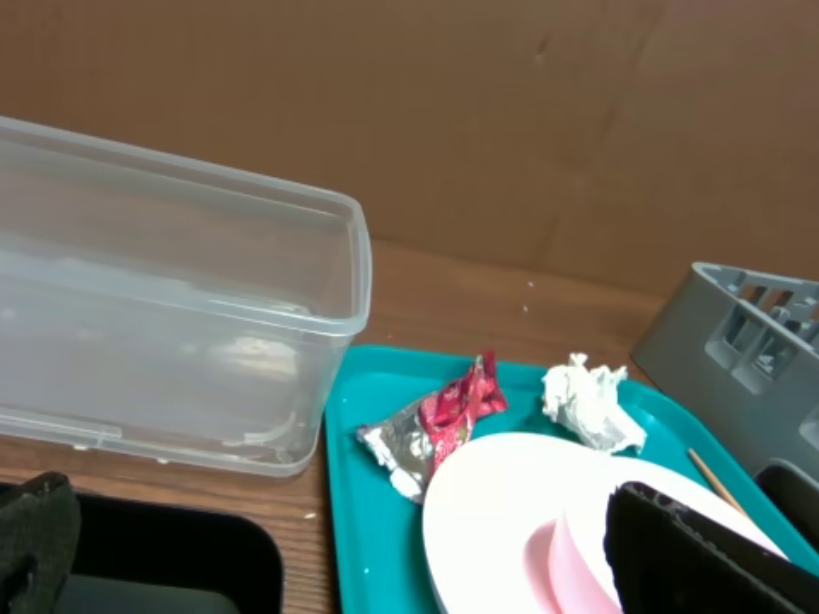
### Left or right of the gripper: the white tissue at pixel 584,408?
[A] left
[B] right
B

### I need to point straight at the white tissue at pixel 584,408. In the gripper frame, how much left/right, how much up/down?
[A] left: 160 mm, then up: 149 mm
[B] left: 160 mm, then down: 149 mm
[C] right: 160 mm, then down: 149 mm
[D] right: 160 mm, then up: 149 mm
C

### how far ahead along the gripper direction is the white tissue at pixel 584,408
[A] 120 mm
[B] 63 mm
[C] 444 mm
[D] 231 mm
D

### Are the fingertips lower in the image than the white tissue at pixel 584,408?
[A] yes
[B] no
A

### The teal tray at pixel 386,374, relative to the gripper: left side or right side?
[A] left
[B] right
B

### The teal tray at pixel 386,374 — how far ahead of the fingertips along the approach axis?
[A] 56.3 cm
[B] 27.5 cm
B

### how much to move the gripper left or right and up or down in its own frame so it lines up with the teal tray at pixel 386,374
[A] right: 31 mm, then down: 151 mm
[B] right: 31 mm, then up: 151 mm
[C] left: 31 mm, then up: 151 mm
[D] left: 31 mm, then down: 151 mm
A

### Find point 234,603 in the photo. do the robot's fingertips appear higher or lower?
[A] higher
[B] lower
A

